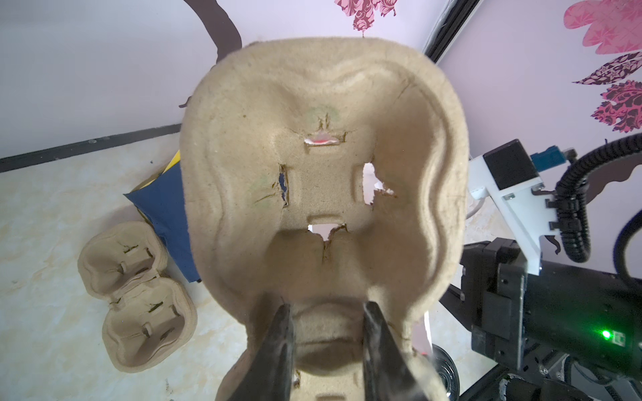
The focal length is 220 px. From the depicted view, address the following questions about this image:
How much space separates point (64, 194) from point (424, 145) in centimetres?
64.2

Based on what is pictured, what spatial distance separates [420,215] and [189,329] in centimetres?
39.1

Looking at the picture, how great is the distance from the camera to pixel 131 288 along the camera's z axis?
13.29 inches

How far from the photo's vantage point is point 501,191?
0.17 m

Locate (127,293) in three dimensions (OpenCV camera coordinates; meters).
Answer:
(-0.295, 0.143, 0.335)

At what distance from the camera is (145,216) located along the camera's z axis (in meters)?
0.39

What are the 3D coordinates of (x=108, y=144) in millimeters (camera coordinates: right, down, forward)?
(-471, -94, 489)

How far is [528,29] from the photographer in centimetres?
50.7

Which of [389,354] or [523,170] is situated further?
[523,170]

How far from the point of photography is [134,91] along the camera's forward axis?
0.45 metres

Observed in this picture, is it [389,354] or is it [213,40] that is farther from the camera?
[213,40]

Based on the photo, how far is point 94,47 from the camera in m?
0.37

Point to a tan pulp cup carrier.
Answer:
(323, 173)

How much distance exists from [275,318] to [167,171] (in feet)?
1.50

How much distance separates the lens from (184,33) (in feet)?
1.35

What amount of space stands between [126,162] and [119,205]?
0.298 feet

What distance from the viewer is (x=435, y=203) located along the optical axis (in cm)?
8.7

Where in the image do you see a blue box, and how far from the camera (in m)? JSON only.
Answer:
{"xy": [163, 208], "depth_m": 0.412}
